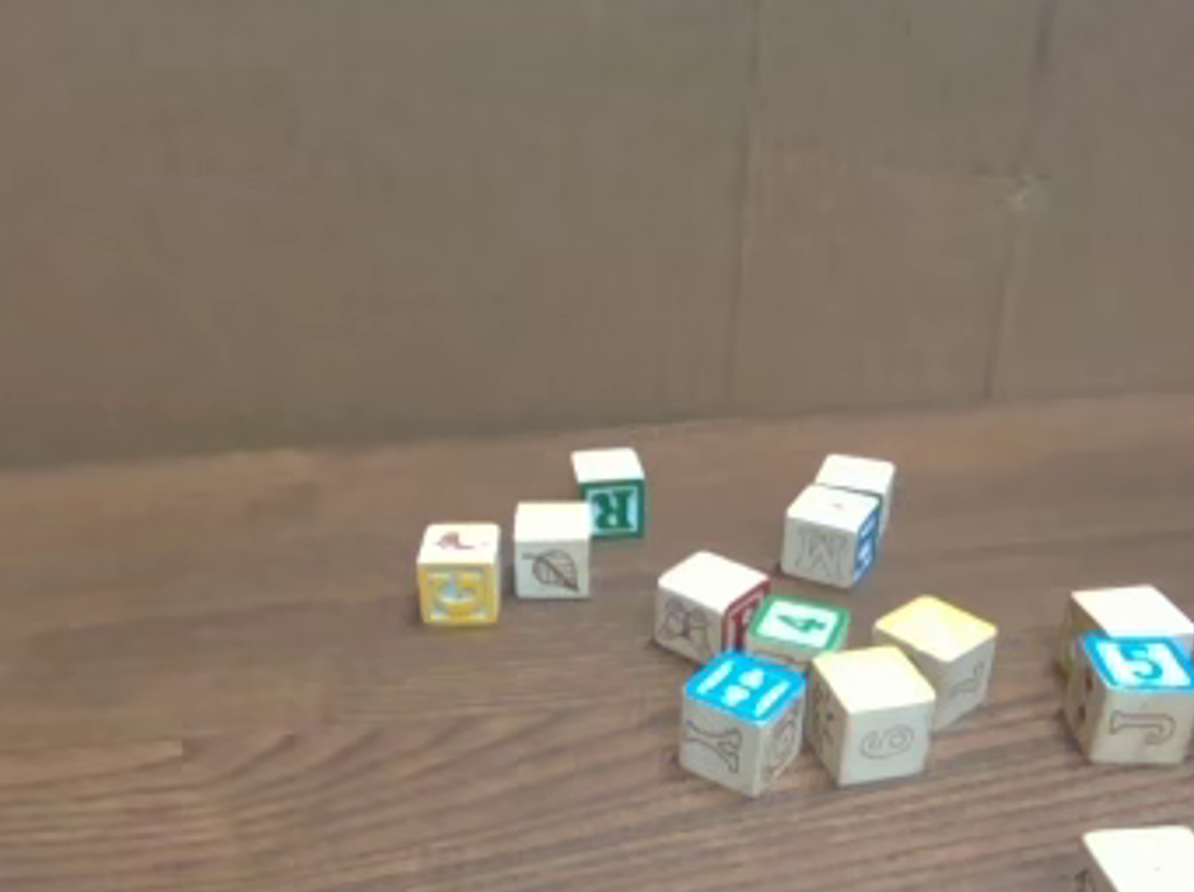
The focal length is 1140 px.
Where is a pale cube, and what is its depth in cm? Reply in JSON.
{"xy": [873, 697], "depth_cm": 35.5}
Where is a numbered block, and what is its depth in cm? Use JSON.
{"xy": [747, 690], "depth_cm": 35.9}
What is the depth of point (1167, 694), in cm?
35.4
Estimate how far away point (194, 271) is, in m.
0.592
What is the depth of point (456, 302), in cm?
60.3
